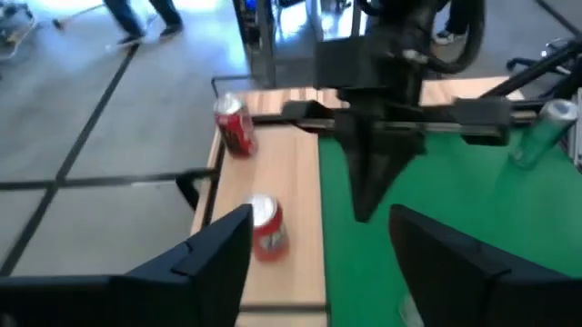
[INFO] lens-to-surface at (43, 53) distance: 2.76 m
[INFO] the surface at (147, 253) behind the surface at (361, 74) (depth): 1.23 m
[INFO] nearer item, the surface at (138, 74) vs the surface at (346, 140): The surface at (346, 140)
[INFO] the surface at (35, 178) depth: 1.80 m
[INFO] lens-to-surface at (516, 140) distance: 0.65 m
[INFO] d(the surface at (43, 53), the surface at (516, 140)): 3.71 m
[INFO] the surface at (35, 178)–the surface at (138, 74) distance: 1.07 m
